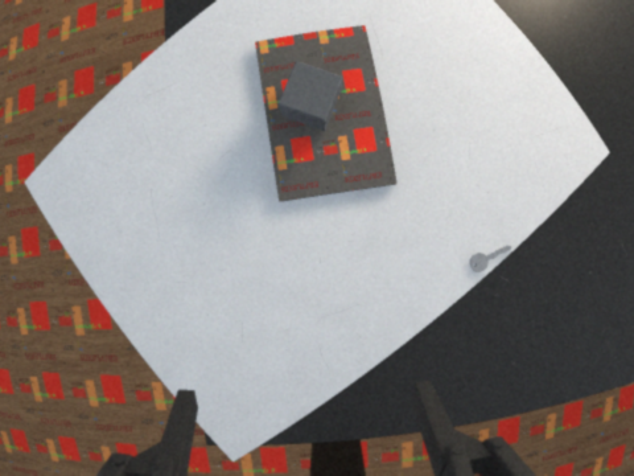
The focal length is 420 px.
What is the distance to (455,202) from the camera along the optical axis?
1.394ft

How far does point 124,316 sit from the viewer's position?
17.09 inches

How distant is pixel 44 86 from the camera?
1.215 metres

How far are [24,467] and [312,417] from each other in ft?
5.423

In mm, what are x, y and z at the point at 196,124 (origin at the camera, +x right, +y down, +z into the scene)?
(-129, -122, 426)

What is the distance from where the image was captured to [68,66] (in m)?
1.211

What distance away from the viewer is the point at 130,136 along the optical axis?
0.428 metres

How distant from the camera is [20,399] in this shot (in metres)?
1.253

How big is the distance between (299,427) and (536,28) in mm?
545

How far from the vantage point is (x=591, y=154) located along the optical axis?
0.420m

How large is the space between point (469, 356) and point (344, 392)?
5.65 inches

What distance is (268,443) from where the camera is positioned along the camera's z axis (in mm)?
437

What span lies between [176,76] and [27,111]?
1227mm

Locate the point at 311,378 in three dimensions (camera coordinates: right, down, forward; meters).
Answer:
(-0.005, 0.151, 0.433)
